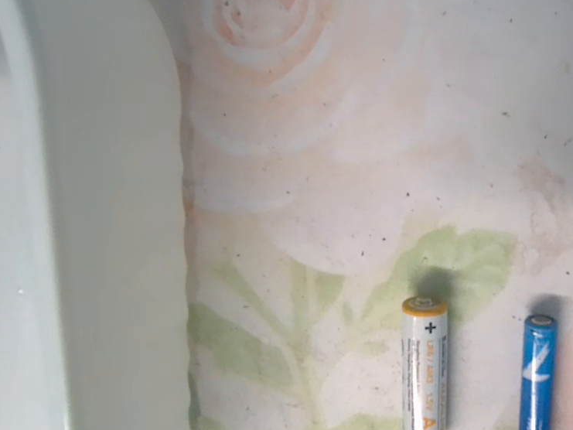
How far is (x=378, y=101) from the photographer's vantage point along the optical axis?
156 millimetres

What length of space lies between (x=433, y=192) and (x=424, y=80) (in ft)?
0.100

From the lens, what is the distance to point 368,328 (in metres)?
0.171

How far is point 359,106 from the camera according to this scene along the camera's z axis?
159 mm

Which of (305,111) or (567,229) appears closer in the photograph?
(567,229)

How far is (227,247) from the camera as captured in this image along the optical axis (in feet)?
0.614

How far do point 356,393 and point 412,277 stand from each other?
1.79 inches

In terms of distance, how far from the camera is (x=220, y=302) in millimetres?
193

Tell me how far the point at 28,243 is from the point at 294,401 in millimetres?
111

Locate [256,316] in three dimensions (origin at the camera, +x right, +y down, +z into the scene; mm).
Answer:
(-9, 33, 188)

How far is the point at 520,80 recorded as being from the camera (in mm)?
138

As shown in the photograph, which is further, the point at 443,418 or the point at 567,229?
the point at 443,418

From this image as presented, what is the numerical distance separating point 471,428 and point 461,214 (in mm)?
69

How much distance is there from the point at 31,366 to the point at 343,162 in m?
0.149

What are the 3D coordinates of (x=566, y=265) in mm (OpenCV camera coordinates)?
(83, 14, 140)

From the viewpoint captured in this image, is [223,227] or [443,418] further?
[223,227]

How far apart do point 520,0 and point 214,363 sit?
0.151 meters

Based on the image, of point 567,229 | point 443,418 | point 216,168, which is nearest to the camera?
point 567,229

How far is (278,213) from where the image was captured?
0.177m

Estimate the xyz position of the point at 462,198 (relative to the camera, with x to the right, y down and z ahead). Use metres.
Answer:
(0.053, -0.005, 0.150)

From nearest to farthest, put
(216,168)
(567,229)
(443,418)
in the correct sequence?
(567,229), (443,418), (216,168)

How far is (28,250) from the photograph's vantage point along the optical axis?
0.220 meters

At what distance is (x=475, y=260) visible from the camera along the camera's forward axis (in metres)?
0.151
